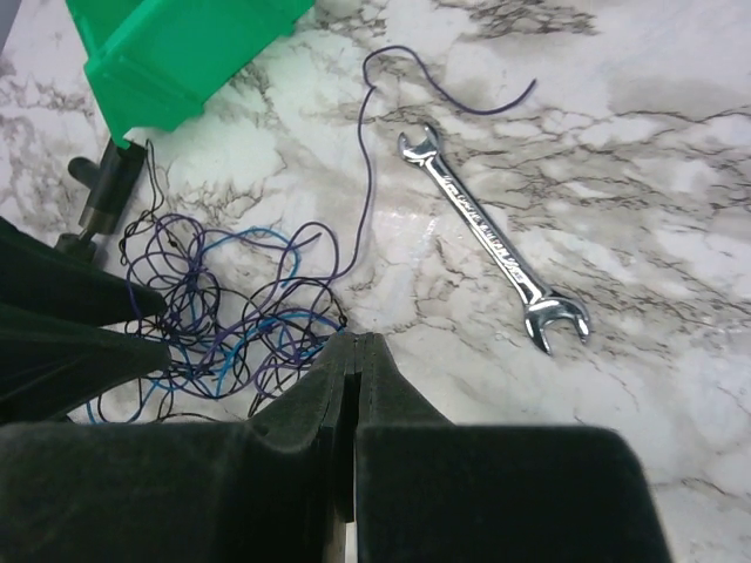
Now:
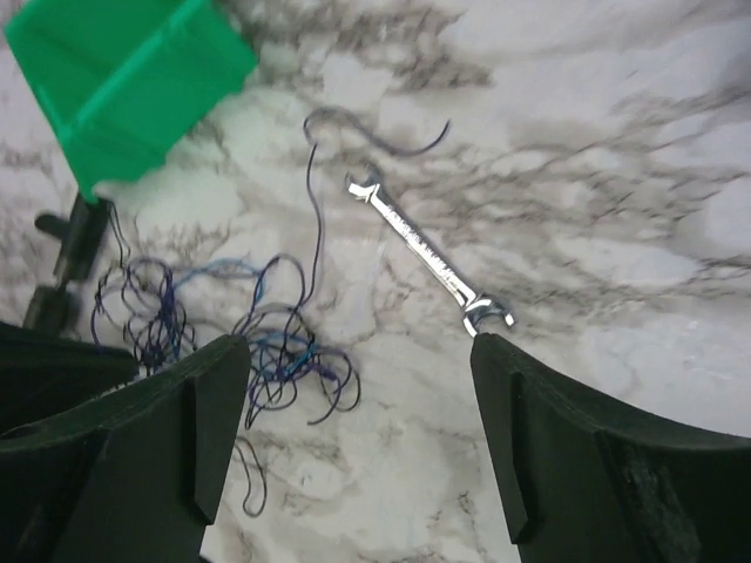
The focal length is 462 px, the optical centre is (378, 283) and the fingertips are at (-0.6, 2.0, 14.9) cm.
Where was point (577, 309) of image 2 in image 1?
[678, 324]
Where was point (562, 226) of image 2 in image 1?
[670, 216]
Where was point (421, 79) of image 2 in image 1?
[503, 24]
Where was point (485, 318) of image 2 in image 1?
[553, 322]
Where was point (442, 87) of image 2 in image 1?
[529, 34]
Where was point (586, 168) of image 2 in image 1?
[711, 143]
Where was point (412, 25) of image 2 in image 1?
out of view
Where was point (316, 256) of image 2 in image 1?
[360, 227]
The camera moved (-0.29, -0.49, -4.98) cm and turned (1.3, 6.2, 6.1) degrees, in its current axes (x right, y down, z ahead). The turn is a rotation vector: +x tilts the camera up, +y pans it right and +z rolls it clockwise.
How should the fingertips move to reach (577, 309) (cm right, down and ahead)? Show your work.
In image 1: (678, 324)
Lens distortion: small
Without the rotation = (678, 324) rotated by (-1.3, -6.2, -6.1) degrees = (615, 304)
Shift in x = 615 - 577 = 38 px
Pixels from centre = 615 - 378 = 237 px
Depth = (focal length · move right - pixels from centre · move ahead) / shift = (462 · (-0.29) - 237 · (-4.98)) / 38 = (-133.98 - (-1180.26)) / 38 = 1046.28 / 38 = 27.5 cm
Right of the camera = (x - centre x) · depth / focal length = (577 - 378) · 27.5 / 462 = 11.8 cm
Down from the camera = (y - centre y) · depth / focal length = (309 - 283) · 27.5 / 462 = 1.5 cm
From the fingertips = (right, down, depth) - fingertips = (11.8, 1.5, 27.5) - (-0.6, 2.0, 14.9) = (12.4, -0.5, 12.6) cm
Is that point where the fingertips would close? no
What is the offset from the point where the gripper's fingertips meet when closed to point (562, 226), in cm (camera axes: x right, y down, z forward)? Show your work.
In image 1: (670, 216)
Lens distortion: small
Without the rotation = (670, 216) rotated by (-1.3, -6.2, -6.1) degrees = (596, 204)
Shift in x = 596 - 562 = 34 px
Pixels from centre = 596 - 378 = 218 px
Depth = (focal length · move right - pixels from centre · move ahead) / shift = (462 · (-0.29) - 218 · (-4.98)) / 34 = (-133.98 - (-1085.64)) / 34 = 951.66 / 34 = 28.0 cm
Right of the camera = (x - centre x) · depth / focal length = (562 - 378) · 28.0 / 462 = 11.2 cm
Down from the camera = (y - centre y) · depth / focal length = (226 - 283) · 28.0 / 462 = -3.5 cm
From the fingertips = (right, down, depth) - fingertips = (11.2, -3.5, 28.0) - (-0.6, 2.0, 14.9) = (11.8, -5.5, 13.1) cm
Is that point where the fingertips would close? no
